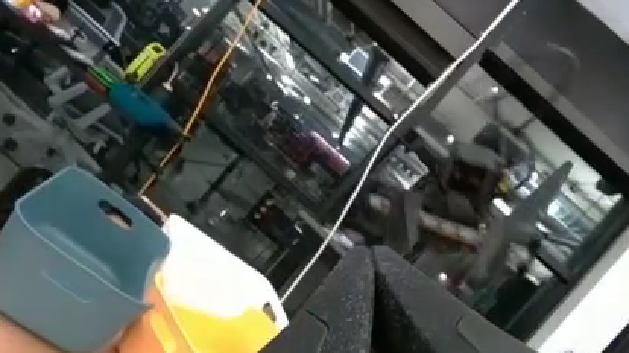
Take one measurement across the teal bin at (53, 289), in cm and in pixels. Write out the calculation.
Real size ≈ 13.2 cm
Edges: (7, 220), (147, 306)
Size in the image = √((147 − 7)² + (306 − 220)²) = 164 px
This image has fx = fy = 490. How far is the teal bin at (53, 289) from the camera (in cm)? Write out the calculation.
Distance = focal length × real size / size in the image = 490 × 13.2 / 164 = 39.4 cm
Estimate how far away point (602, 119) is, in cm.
346.1
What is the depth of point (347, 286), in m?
0.083
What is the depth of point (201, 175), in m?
3.562
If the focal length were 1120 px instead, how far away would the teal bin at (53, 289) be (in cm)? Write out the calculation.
Distance = focal length × real size / size in the image = 1120 × 13.2 / 164 = 90.1 cm
